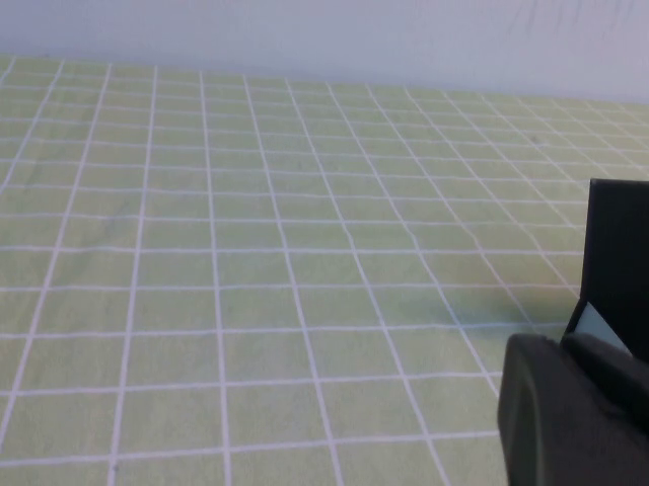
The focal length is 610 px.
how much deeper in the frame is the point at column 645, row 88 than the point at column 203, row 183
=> approximately 0.311 m
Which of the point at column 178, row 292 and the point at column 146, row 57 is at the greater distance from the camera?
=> the point at column 146, row 57
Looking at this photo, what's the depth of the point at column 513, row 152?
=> approximately 0.609 m
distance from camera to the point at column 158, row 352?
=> approximately 0.316 m
